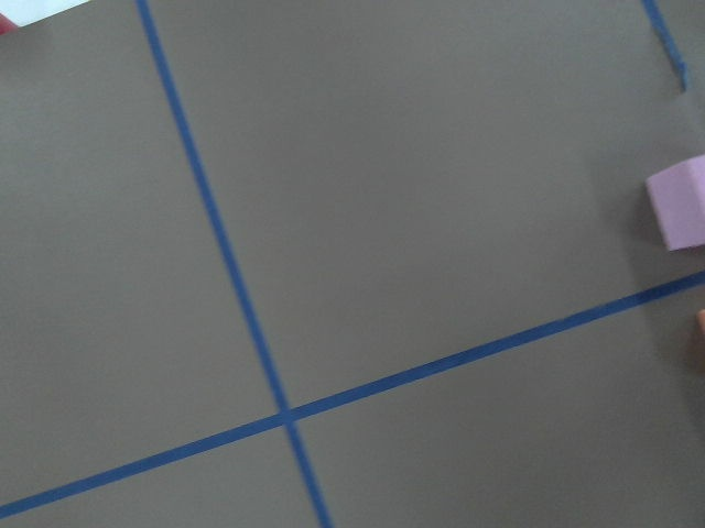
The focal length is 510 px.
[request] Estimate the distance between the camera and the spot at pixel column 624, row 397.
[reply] 391 mm.
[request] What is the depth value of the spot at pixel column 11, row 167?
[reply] 464 mm.
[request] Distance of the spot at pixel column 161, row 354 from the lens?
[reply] 435 mm.
